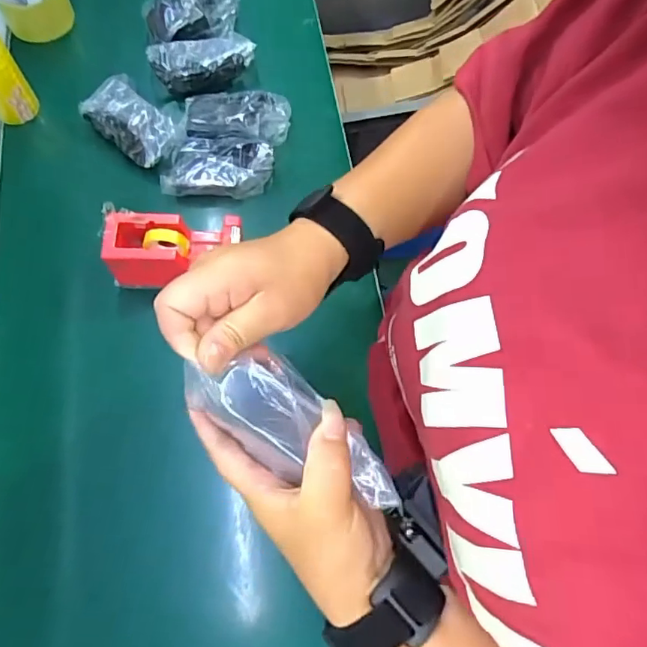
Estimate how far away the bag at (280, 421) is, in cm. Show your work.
Edge pixels: (192, 365), (375, 510)
Physical size ~ 12.4 cm
Size in pixels = sqrt((375 - 192)**2 + (510 - 365)**2) = 233 px
Focal length ~ 520 px
Depth = focal length * physical size / size in pixels = 520 * 12.4 / 233 = 27.7 cm
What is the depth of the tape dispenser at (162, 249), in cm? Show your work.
Edge pixels: (103, 232), (241, 239)
Physical size ~ 13.8 cm
Size in pixels = sqrt((241 - 103)**2 + (239 - 232)**2) = 138 px
Depth = focal length * physical size / size in pixels = 520 * 13.8 / 138 = 52.0 cm
